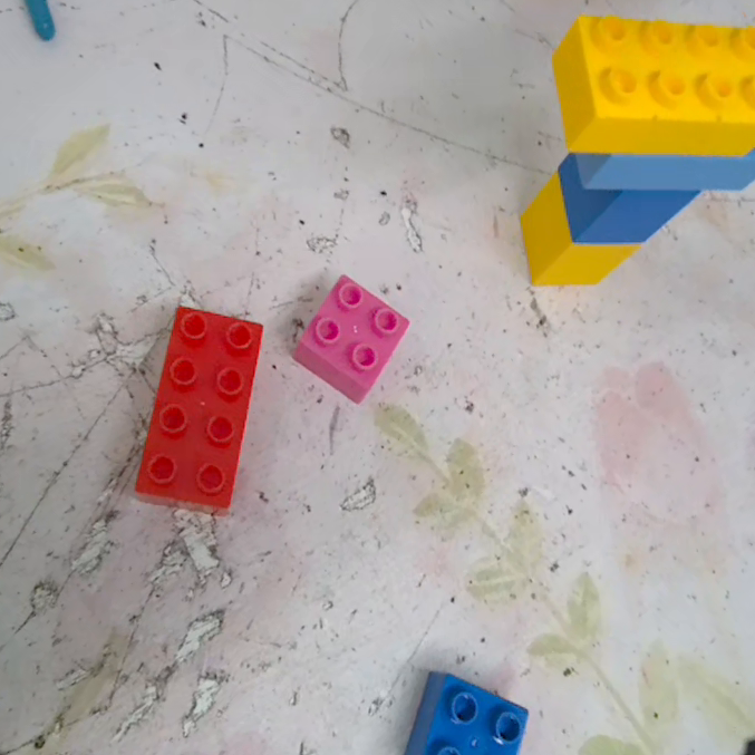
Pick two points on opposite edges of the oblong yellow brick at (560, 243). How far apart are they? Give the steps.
Physical size: about 4.3 cm
Opposite edges: (525, 212), (602, 279)
Size in pixels = sqrt((602 - 525)^2 + (279 - 212)^2) = 102 px
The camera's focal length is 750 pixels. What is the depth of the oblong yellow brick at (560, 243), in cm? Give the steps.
Distance = focal length * physical size / size in pixels = 750 * 4.3 / 102 = 31.6 cm
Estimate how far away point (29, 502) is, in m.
0.255
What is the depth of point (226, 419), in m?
0.256
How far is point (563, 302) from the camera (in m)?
0.327
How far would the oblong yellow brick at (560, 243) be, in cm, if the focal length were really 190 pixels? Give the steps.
Distance = focal length * physical size / size in pixels = 190 * 4.3 / 102 = 8.0 cm
